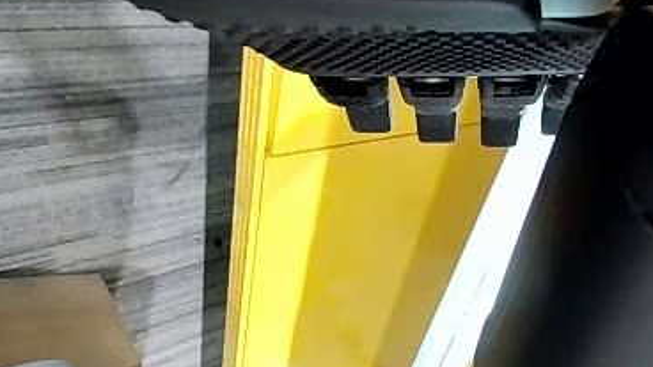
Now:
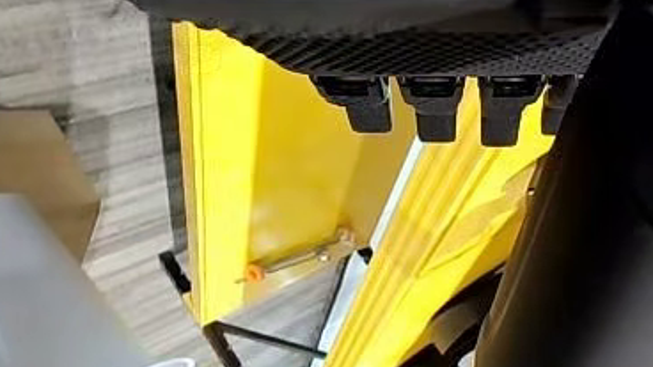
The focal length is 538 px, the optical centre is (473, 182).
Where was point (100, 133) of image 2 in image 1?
[145, 294]
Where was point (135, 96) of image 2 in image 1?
[184, 256]
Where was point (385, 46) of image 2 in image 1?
on the gripper
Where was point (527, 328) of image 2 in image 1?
on the gripper
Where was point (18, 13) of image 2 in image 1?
[86, 183]
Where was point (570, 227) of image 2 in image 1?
on the gripper
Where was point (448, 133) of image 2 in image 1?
on the gripper
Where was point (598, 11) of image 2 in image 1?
on the gripper
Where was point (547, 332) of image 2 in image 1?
on the gripper
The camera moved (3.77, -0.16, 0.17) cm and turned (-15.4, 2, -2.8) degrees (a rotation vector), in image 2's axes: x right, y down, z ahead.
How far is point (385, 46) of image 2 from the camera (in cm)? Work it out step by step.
In image 1: it moves with the camera, so can't triangulate
Depth: about 8.0 cm
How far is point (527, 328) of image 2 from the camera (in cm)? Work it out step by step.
In image 1: it moves with the camera, so can't triangulate
Depth: about 7.3 cm
